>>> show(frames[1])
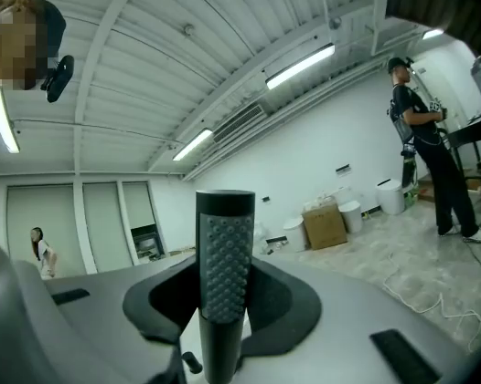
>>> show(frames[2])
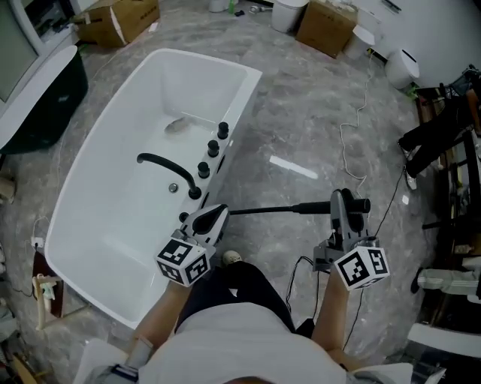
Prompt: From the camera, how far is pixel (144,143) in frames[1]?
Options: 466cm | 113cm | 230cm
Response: 230cm

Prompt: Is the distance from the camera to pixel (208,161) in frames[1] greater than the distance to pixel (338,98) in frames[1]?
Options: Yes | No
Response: Yes

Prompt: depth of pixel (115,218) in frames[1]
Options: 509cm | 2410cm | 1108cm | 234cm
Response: 234cm

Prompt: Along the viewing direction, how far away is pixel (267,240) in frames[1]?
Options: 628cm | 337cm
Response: 337cm

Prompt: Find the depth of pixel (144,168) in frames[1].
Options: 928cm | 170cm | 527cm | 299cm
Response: 299cm

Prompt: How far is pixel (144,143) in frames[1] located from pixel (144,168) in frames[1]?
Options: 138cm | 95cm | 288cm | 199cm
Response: 95cm

